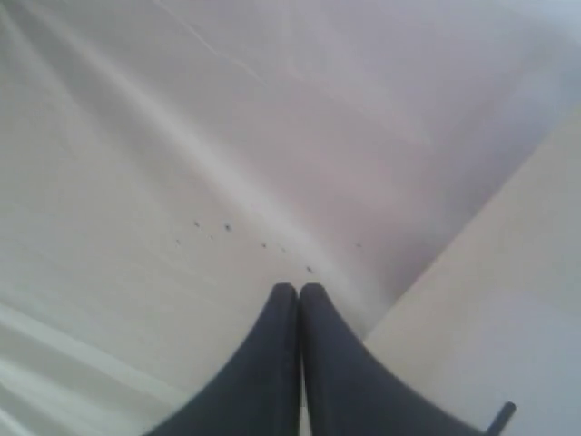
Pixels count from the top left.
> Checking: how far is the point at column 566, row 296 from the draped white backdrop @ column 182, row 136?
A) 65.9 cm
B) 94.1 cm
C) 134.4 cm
A)
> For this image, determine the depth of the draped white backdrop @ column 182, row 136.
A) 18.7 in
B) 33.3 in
B)
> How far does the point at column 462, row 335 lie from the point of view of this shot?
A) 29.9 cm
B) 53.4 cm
B)
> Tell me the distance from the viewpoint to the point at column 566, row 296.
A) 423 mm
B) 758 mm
A)
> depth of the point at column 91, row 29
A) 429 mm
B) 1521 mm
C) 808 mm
C)
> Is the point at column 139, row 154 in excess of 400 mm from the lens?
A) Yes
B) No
A)
